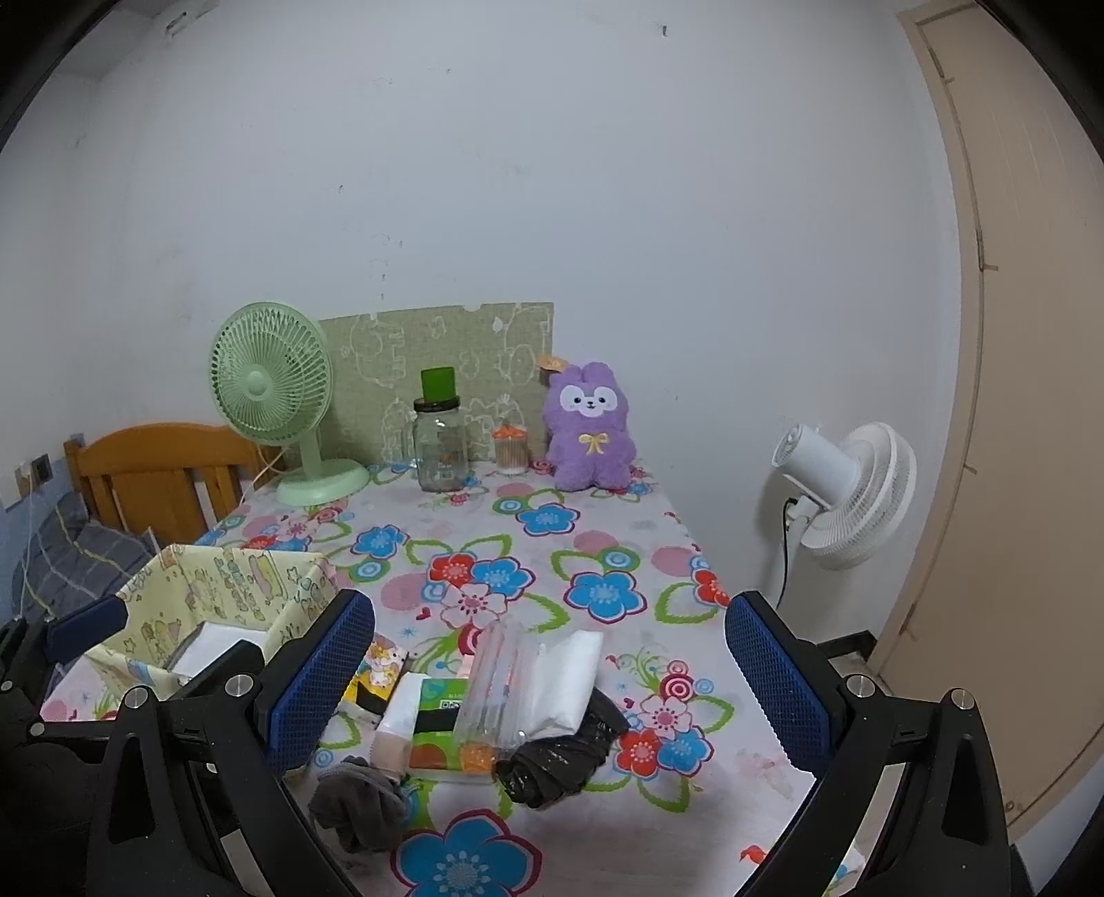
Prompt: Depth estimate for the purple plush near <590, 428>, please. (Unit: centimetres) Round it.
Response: 64 centimetres.

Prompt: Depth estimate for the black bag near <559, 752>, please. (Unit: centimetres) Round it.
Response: 21 centimetres.

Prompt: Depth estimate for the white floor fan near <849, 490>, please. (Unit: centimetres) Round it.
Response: 61 centimetres.

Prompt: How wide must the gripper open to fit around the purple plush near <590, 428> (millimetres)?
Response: 123 millimetres.

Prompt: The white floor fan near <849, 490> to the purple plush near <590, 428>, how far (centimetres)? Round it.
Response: 47 centimetres.

